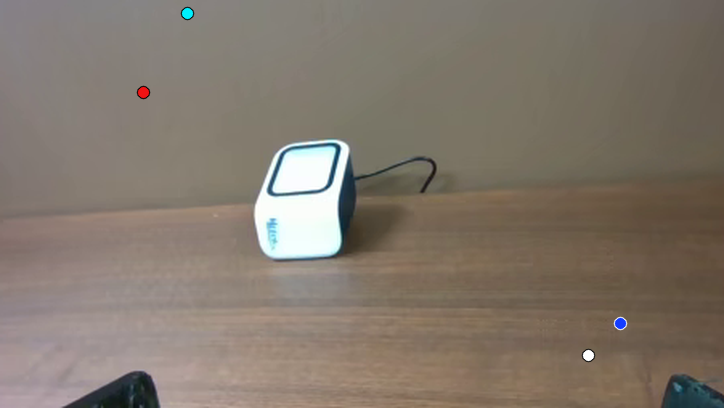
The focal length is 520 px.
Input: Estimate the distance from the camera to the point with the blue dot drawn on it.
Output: 36.3 cm
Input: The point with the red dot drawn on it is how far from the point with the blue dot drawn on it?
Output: 62.0 cm
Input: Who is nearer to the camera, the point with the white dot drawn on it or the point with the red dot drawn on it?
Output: the point with the white dot drawn on it
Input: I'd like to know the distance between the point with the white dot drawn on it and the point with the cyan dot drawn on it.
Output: 57.0 cm
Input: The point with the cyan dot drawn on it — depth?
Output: 63.6 cm
